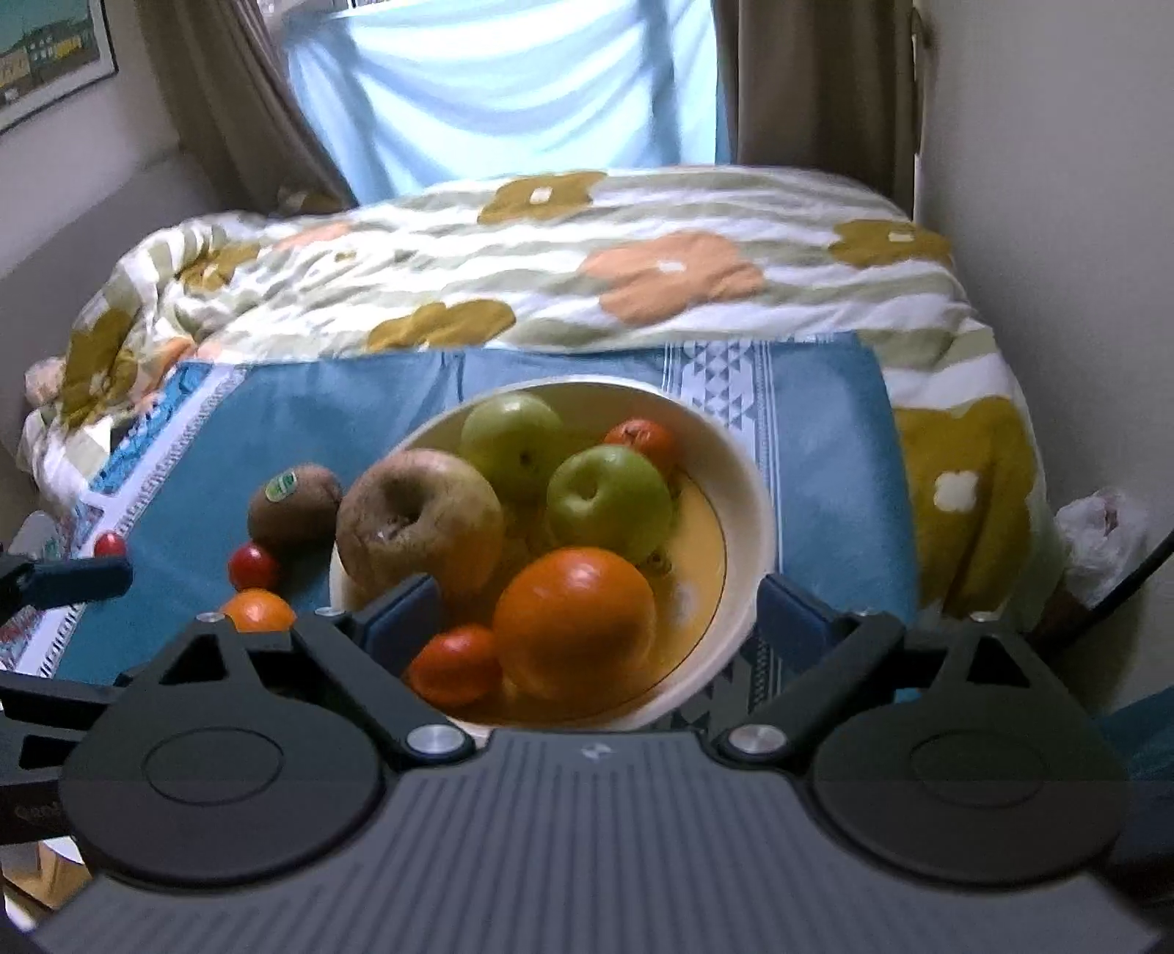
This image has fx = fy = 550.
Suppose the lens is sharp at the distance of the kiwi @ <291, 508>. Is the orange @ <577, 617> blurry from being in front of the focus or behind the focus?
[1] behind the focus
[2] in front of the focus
[2] in front of the focus
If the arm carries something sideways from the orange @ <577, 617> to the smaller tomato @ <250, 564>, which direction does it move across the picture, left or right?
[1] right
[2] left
[2] left
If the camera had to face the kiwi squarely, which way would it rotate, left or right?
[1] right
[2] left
[2] left
